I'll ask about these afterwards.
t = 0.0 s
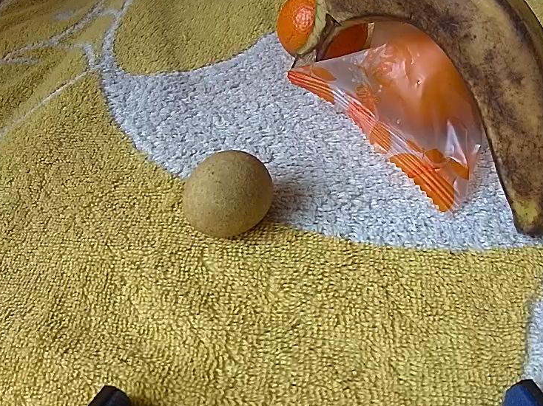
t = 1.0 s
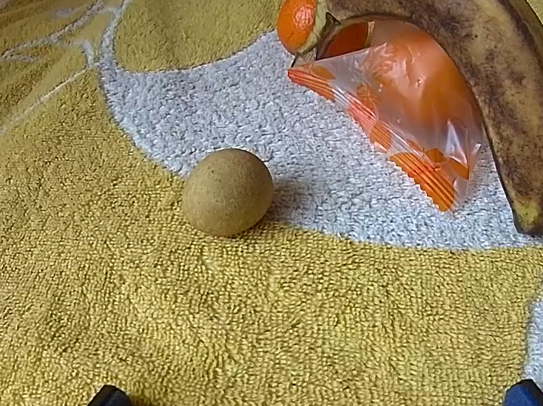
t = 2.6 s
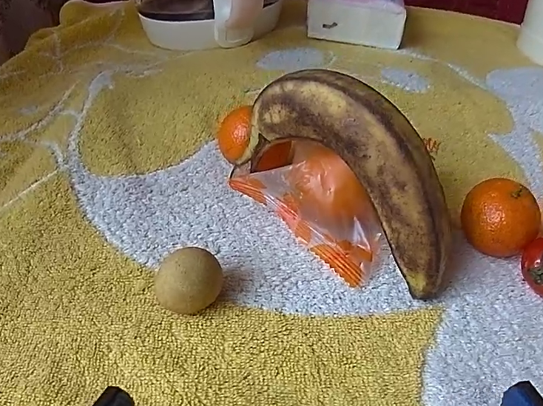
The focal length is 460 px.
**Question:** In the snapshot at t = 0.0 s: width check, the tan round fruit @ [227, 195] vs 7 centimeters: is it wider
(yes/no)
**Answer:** No

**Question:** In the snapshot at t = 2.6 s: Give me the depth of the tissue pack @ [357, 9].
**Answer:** The tissue pack @ [357, 9] is at a depth of 38.2 centimeters.

